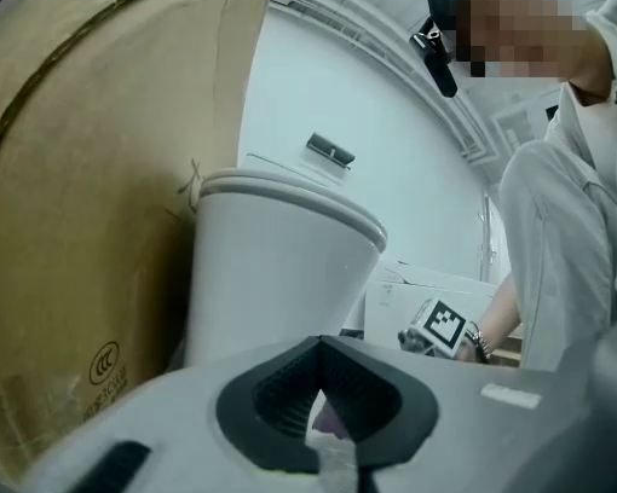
Input: Tell me if the toilet at (272,270) is nearer to the camera than 10 cm.
[A] No
[B] Yes
Output: A
Input: In this picture, how far from the camera is the point at (367,364)?
[A] 3.4 cm
[B] 4.9 cm
[C] 2.4 cm
[D] 7.1 cm
Output: D
Input: The point at (342,174) and the point at (415,173): which of them is farther from the lens?
[A] the point at (415,173)
[B] the point at (342,174)
Output: A
Input: Which one is less deep in the scene, the point at (416,196) or the point at (207,299)?
[A] the point at (416,196)
[B] the point at (207,299)
Output: B
Input: Checking: how far is the point at (372,203) from my camera right now?
[A] 223.4 cm
[B] 117.4 cm
Output: B
Input: What's the camera's distance to the point at (311,158)?
[A] 101.1 cm
[B] 69.7 cm
Output: A
Input: What's the as-the-crow-flies distance from the point at (311,158) to the toilet at (272,270)?
[A] 96.6 cm
[B] 61.6 cm
Output: A
Input: Next, the distance between the point at (415,173) and the point at (372,203).
[A] 145.4 cm
[B] 630.4 cm
[C] 69.9 cm
[D] 302.8 cm
Output: C
